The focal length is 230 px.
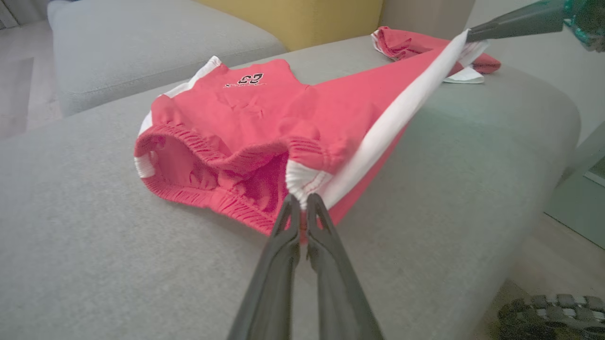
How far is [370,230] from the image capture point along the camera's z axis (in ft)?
0.650

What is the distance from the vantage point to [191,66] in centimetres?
52.4

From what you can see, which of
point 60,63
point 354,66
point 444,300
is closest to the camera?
point 444,300

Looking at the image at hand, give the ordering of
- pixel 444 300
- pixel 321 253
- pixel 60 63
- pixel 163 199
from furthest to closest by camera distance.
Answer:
pixel 60 63
pixel 163 199
pixel 444 300
pixel 321 253

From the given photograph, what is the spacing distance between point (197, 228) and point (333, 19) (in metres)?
0.685

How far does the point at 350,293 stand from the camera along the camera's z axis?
61 millimetres

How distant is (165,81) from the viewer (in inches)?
19.66

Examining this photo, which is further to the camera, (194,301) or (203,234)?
(203,234)

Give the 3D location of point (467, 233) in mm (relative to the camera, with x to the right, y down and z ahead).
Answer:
(154, 50, 212)

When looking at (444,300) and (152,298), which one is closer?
(152,298)

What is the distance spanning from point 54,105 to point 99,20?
66.1 centimetres

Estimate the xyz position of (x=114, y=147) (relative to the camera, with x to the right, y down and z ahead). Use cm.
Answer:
(-20.5, -3.6, 24.6)

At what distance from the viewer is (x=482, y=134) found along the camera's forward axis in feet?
0.980

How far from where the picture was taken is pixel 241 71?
0.364 meters

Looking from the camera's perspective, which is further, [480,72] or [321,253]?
[480,72]

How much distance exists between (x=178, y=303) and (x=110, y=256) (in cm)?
6.7

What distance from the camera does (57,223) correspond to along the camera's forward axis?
182 mm

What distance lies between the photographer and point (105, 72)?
46.1 centimetres

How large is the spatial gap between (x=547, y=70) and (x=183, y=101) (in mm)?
997

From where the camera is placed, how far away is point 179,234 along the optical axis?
181mm

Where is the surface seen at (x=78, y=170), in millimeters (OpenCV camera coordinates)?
(-224, -10, 223)

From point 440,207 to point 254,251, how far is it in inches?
7.06

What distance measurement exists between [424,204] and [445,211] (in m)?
0.021
